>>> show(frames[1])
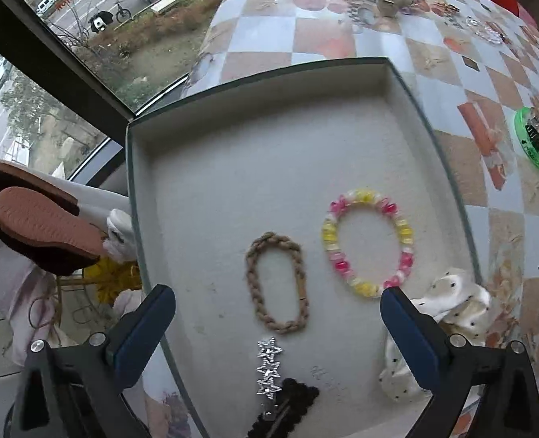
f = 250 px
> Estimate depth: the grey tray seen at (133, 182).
Looks like 14.8 centimeters.
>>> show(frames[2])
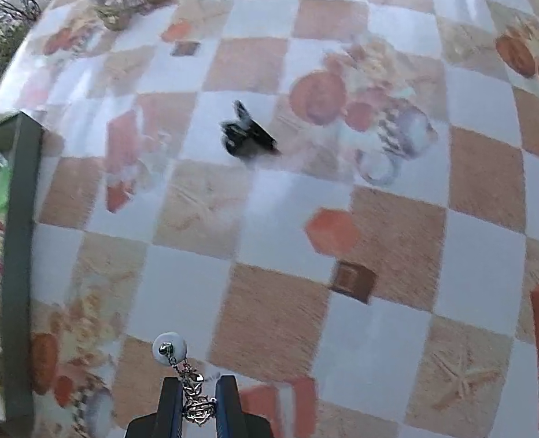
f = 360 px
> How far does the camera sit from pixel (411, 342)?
Around 18.7 centimeters.
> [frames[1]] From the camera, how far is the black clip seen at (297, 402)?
Around 13.8 centimeters.
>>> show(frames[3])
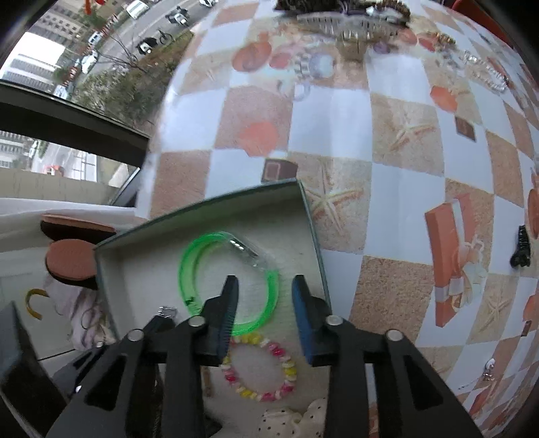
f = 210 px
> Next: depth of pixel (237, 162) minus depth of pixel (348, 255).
2.2 centimeters more distance.
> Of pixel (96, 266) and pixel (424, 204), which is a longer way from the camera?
That's pixel (96, 266).
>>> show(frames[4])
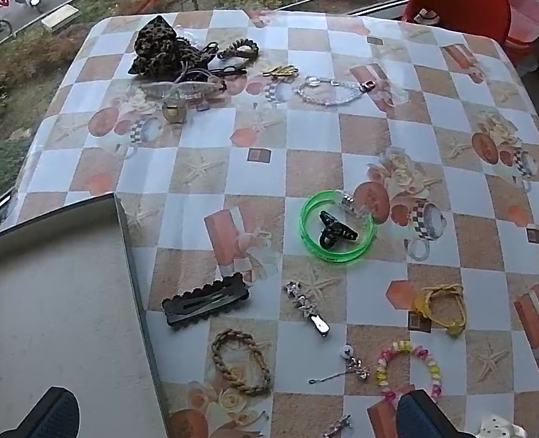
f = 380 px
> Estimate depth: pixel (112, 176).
I'd estimate 41.5 centimeters.
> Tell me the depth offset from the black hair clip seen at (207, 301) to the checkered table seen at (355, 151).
The checkered table seen at (355, 151) sits 9.2 centimeters further back.
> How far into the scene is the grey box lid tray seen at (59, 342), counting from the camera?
Around 31.7 centimeters.
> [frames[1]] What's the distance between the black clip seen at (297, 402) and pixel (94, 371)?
They're about 14.2 centimeters apart.
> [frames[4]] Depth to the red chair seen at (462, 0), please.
I'd estimate 90.8 centimeters.
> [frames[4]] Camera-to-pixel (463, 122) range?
That's 46.9 centimeters.
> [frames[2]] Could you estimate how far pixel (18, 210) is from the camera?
Looks like 25.4 centimeters.
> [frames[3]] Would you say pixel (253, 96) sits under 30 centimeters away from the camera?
yes
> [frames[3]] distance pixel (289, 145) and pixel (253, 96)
Looks like 5.9 centimeters.
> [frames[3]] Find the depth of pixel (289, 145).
Close to 14.3 centimeters.
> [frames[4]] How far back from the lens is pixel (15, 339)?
The camera is 31.5 centimeters from pixel (15, 339).
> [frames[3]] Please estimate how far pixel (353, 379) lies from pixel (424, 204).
It's about 12.6 centimeters.
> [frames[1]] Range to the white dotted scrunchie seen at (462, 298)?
10.0 centimeters, roughly.
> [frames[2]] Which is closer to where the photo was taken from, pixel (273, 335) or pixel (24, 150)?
The nearer one is pixel (273, 335).
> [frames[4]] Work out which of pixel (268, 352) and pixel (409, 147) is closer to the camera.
Pixel (268, 352), by the look of it.
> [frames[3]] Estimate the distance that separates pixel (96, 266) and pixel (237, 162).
roughly 17.5 centimeters
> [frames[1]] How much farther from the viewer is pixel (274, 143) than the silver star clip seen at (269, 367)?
Pixel (274, 143) sits 2.9 centimeters further back.
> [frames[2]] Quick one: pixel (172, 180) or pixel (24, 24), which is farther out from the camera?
My answer is pixel (24, 24).
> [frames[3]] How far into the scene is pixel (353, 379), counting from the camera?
4.7 centimeters or so.
